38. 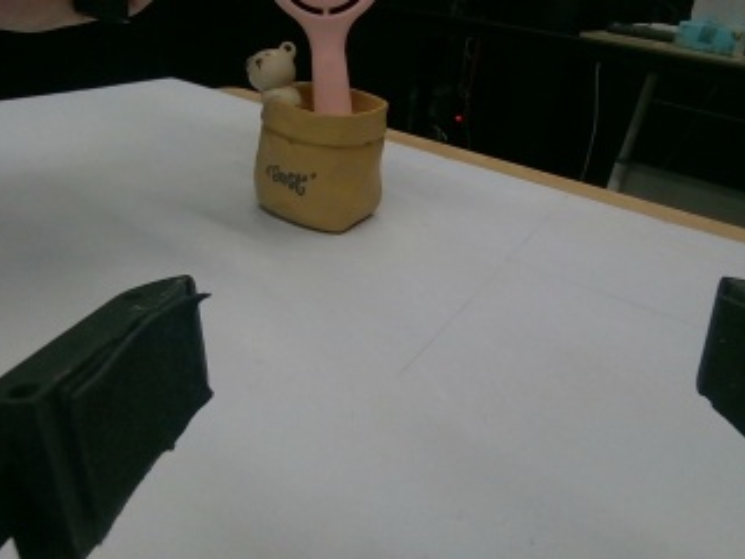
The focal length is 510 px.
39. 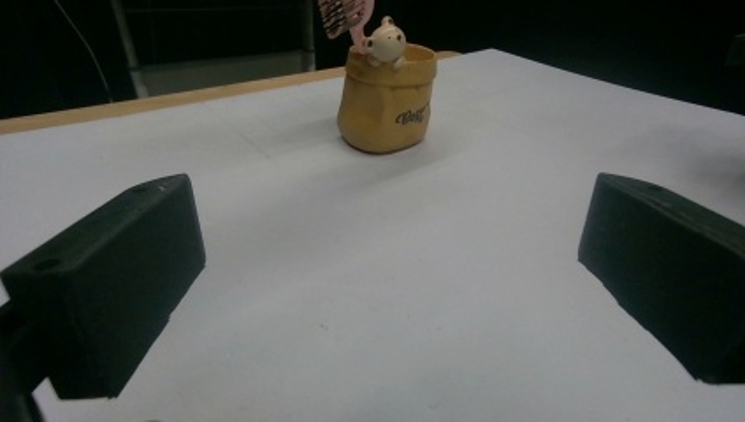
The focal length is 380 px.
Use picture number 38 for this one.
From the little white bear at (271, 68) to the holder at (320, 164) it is 6 cm.
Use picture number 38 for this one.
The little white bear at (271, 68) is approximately 3 cm in width.
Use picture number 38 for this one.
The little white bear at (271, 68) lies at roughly 29 cm from the camera.
